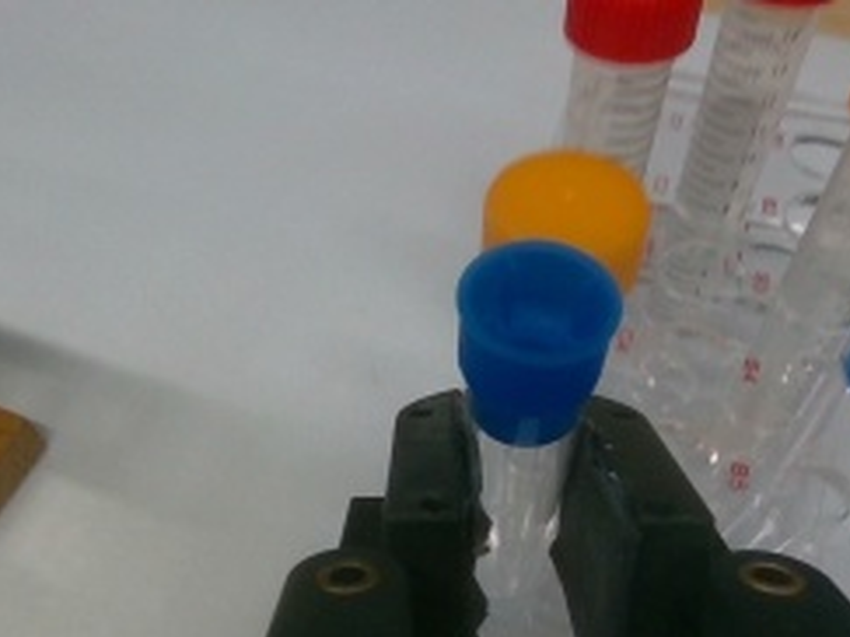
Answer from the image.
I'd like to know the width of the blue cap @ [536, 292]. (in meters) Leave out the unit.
0.012
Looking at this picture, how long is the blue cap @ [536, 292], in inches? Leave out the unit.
0.8
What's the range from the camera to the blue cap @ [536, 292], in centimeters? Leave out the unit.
6.6
